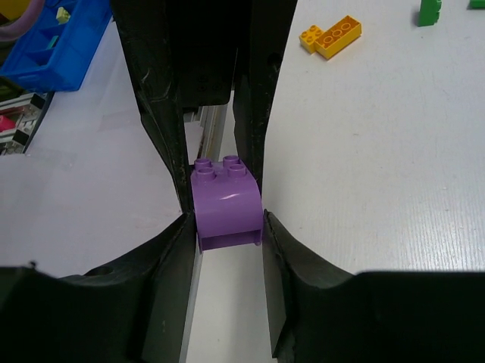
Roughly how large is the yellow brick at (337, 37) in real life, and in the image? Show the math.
Physical size ≈ 7.0 cm
Edge pixels: (318, 51), (358, 22)
Size in the image = √((358 - 318)² + (51 - 22)²) = 49 px
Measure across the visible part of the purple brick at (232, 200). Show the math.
Physical size ≈ 3.1 cm
Edge pixels: (195, 205), (260, 198)
Size in the image = √((260 - 195)² + (205 - 198)²) = 65 px
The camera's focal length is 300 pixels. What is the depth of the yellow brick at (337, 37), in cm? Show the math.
Depth = focal length · physical size / size in the image = 300 · 7.0 / 49 = 42.9 cm
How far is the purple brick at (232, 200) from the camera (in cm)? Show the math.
Depth = focal length · physical size / size in the image = 300 · 3.1 / 65 = 14.3 cm
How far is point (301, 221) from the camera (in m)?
0.374
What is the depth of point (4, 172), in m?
0.714
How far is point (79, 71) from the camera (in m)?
0.724
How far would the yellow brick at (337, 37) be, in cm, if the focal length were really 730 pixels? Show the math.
Depth = focal length · physical size / size in the image = 730 · 7.0 / 49 = 104.3 cm
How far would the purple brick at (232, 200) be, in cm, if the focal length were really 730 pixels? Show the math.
Depth = focal length · physical size / size in the image = 730 · 3.1 / 65 = 34.8 cm
